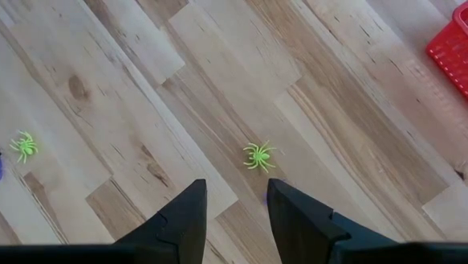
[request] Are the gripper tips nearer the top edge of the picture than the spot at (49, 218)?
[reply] yes
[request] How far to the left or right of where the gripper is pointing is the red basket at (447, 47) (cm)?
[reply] 19.6 to the right
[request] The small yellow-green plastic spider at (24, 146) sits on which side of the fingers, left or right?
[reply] left
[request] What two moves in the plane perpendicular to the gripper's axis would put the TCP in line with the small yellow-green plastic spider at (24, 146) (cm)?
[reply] 22.4 to the left / 4.6 down
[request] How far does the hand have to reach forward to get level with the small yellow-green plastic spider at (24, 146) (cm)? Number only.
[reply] 17.4
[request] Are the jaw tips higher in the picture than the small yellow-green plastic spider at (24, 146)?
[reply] no
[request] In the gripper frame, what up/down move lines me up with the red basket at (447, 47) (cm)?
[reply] 5.6 up
